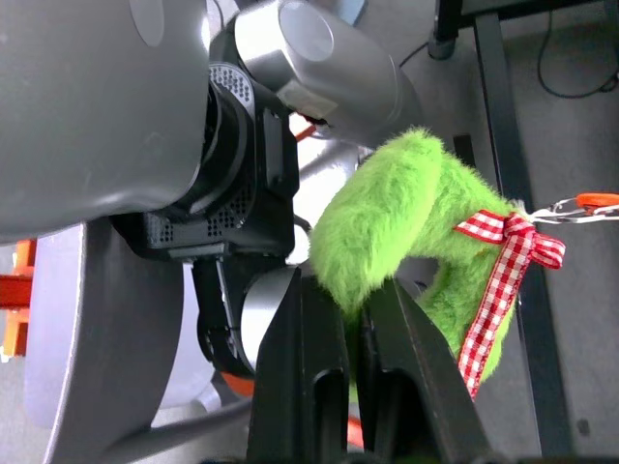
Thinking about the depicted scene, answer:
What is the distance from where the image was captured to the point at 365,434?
0.233 feet

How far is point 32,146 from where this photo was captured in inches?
4.50

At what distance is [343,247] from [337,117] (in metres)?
0.291

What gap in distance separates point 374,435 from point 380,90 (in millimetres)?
330

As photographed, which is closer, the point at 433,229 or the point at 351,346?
the point at 351,346

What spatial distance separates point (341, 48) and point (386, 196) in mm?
271

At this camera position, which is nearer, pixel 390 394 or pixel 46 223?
pixel 390 394

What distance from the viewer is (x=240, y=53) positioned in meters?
0.284

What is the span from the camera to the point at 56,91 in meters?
0.114

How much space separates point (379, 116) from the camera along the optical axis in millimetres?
362

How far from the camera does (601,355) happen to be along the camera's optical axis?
2.356 ft

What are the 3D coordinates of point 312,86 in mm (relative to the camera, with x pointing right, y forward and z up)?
(6, 301, 117)

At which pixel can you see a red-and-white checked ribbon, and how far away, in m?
[508,270], 0.112 m

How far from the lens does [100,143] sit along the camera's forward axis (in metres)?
0.132

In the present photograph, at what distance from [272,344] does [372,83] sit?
1.042ft

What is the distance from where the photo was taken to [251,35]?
281mm

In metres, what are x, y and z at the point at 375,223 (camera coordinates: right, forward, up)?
(0.014, 0.074, 0.002)

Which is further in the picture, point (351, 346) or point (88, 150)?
point (88, 150)
